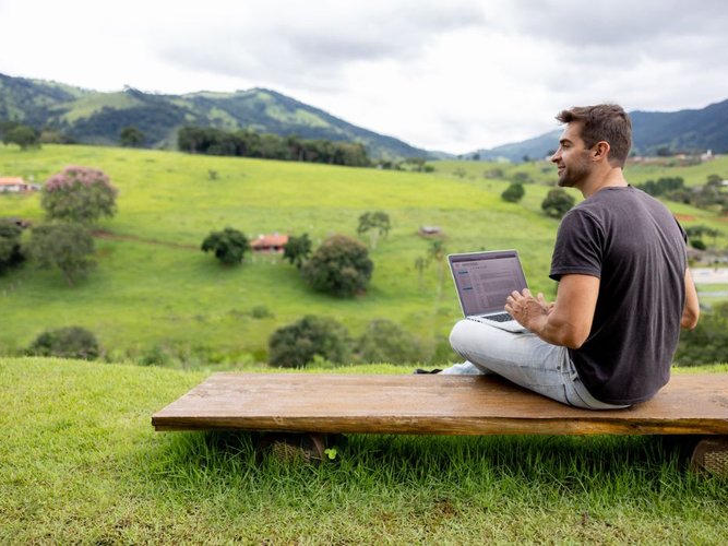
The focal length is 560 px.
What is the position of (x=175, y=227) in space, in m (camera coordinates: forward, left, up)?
(69.81, 23.46, 5.62)

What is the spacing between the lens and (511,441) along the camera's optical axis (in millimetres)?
4228

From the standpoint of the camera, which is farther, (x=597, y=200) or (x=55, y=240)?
(x=55, y=240)

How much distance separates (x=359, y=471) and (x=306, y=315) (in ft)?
160

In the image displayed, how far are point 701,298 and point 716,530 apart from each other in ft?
218

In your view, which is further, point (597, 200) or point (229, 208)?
point (229, 208)

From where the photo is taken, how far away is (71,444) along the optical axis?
450 centimetres

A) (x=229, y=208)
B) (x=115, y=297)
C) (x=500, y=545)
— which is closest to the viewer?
(x=500, y=545)

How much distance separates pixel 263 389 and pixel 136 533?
132cm

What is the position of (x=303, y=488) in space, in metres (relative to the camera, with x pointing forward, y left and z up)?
(3.74, 0.40, -1.44)

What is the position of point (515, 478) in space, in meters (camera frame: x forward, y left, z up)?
(3.83, -1.05, -1.42)

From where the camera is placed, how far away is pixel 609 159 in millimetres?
3603

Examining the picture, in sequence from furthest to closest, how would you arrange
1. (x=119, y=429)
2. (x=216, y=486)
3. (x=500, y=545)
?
(x=119, y=429) → (x=216, y=486) → (x=500, y=545)

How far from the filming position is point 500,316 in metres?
4.72

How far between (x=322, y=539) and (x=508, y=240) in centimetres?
7119

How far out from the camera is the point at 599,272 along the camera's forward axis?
3.28 m

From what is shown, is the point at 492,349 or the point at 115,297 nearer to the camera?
the point at 492,349

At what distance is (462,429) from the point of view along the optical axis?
142 inches

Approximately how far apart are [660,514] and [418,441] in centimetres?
166

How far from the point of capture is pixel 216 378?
4.68 m

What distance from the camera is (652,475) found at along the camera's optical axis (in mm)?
3908

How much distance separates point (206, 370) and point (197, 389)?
3.83 meters

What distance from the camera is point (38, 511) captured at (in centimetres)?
355
